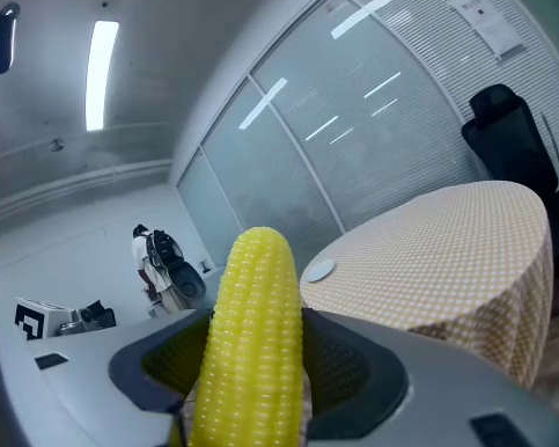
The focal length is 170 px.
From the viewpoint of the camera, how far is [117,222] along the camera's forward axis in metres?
1.97

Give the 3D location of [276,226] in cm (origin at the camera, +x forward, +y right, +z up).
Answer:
(176.8, -3.4, -2.9)

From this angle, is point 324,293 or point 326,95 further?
point 326,95

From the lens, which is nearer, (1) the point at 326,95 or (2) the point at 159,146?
(1) the point at 326,95

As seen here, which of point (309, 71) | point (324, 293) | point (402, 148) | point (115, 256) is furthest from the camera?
point (115, 256)

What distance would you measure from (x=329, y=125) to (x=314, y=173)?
378mm

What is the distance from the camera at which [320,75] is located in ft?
3.55

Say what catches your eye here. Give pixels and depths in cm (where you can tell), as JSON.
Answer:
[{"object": "yellow corn cob", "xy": [248, 369]}, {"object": "black office chair", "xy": [513, 149]}, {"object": "small white plate", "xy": [320, 271], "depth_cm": 72.3}]

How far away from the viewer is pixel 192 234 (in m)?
2.68

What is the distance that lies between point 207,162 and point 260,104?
1.01m

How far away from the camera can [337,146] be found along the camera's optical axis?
1.22 meters

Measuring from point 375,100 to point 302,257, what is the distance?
55.93 inches

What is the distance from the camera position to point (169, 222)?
249.5cm

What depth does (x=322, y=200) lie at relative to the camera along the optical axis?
4.701 feet

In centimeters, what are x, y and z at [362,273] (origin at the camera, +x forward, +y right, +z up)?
(55.5, 27.8, -16.4)

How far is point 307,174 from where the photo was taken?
1421 mm

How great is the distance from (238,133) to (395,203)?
4.958ft

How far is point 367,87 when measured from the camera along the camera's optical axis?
964 mm
